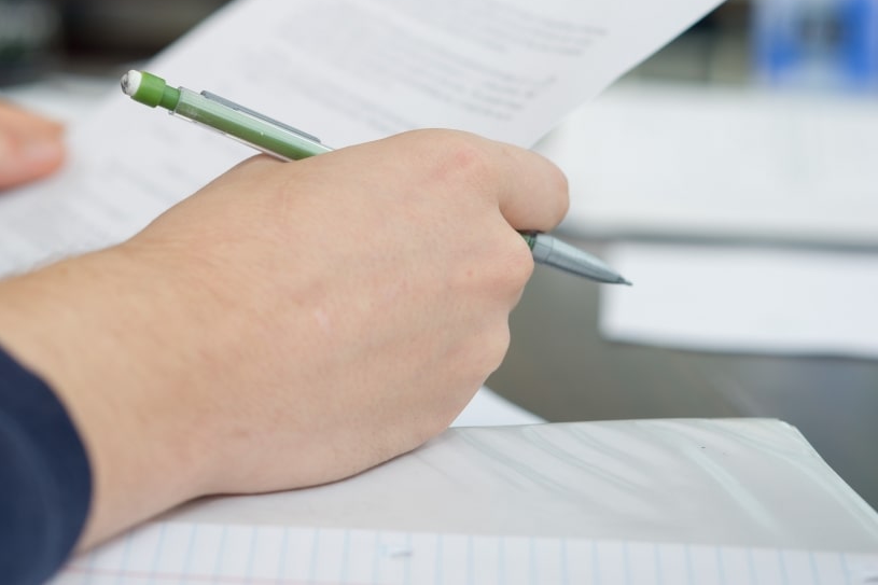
Q: what depth is the silver pen clip at
[mm] Roughly is fine. Use a full sentence.
A: The photo places the silver pen clip at a depth of 470 millimeters.
Q: What depth does the camera see the green pen seen at <309, 144> at (mm)? Roughly is fine. Use a full sentence.
A: The estimated depth of the green pen seen at <309, 144> from the camera is 474 millimeters.
Q: I need the length of the green pen seen at <309, 144>. [mm] Roughly is fine. Use a full sentence.
A: The real-world length of the green pen seen at <309, 144> comes to approximately 131 millimeters.
